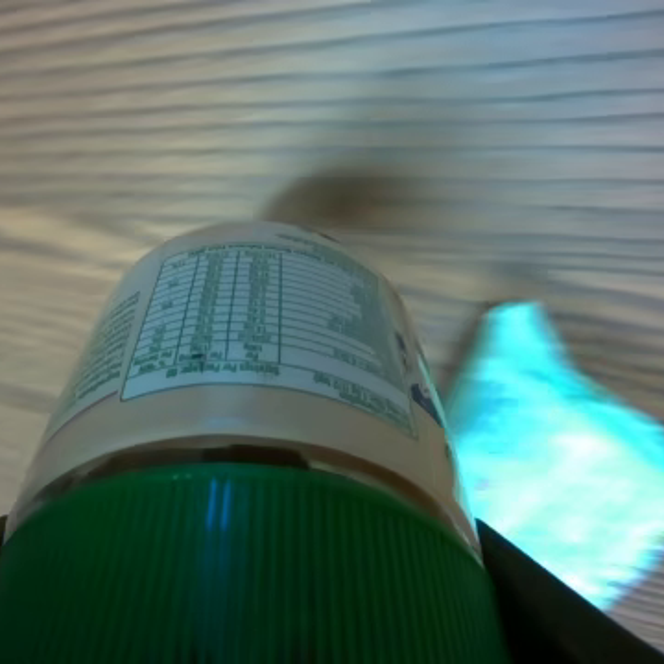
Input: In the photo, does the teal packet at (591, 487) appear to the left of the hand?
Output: No.
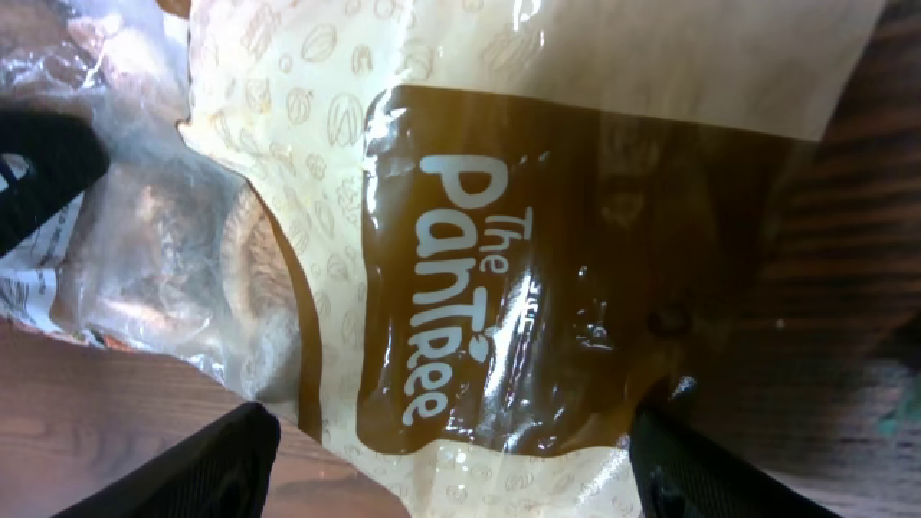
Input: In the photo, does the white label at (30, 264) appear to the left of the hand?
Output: Yes.
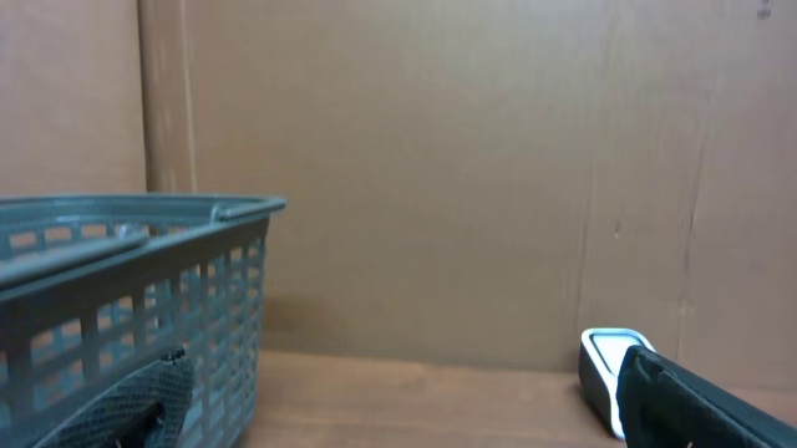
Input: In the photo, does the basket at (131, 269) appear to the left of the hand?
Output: Yes.
